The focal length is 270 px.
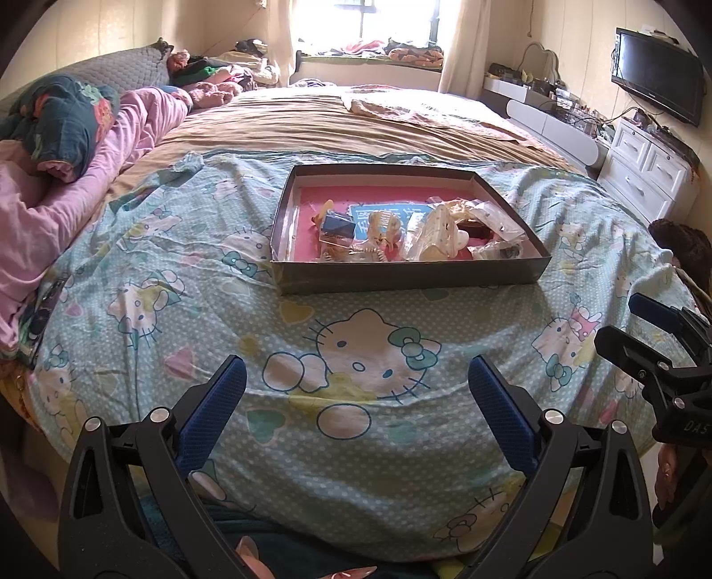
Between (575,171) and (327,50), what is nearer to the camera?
(575,171)

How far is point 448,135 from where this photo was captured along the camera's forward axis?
0.671m

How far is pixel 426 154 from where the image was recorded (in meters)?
0.502

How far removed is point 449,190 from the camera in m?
0.417

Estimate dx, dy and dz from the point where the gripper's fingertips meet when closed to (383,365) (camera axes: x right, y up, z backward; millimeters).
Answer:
(22, -27, -72)

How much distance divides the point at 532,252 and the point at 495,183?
22.6cm

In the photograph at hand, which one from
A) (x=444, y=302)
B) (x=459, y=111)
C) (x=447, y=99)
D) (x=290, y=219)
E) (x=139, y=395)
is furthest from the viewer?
(x=447, y=99)

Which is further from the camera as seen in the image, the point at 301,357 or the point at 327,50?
the point at 327,50

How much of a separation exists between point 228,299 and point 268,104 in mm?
1125

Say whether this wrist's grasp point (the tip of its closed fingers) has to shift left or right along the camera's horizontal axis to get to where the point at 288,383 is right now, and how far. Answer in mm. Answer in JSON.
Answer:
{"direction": "left", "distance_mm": 49}

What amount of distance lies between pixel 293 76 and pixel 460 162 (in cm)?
255.5

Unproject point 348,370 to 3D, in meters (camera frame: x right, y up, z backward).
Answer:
(-0.005, -0.064, -0.198)

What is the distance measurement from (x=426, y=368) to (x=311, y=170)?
1.056 ft

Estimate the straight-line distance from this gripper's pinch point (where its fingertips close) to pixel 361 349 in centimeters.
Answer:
8.3

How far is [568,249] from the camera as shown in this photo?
1.069ft

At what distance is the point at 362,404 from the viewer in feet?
0.581

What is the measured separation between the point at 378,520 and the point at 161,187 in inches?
23.57

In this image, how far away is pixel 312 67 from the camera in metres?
2.072

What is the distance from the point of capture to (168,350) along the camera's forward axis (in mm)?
195

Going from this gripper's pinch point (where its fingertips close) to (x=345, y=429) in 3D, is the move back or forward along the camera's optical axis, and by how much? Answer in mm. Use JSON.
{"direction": "forward", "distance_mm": 35}

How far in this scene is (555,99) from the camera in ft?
4.682

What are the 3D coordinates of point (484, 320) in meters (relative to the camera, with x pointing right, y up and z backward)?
(0.122, -0.034, -0.238)

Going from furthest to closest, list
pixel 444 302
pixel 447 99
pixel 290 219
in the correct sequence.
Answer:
pixel 447 99 → pixel 290 219 → pixel 444 302

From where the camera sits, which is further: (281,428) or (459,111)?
(459,111)

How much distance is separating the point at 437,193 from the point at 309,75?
265.3cm

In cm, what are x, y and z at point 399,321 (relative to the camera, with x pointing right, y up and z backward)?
(3.8, -3.2, -23.3)

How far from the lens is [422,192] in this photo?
1.321 ft
